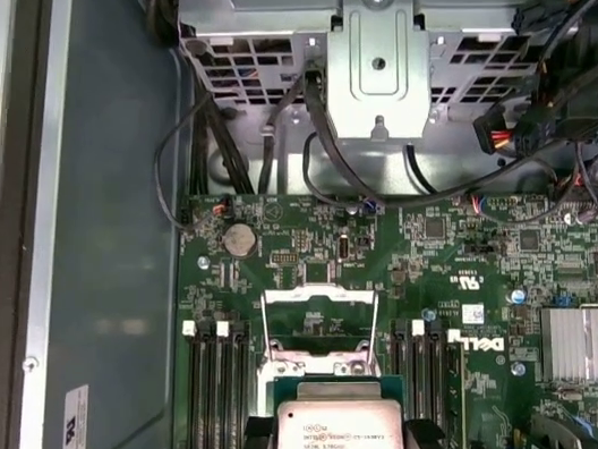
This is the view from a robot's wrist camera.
distance from camera to point (486,310) (centimetres)? 27.3 cm
Which is nearer to us in this shot, point (425,433) or the cpu cover at (319,297)? point (425,433)
Pick the farther one: the metal drive cage at (377,61) or the silver heatsink at (584,345). the silver heatsink
What's the depth of point (122,9) in this frame (centimetres)? 20.8 cm
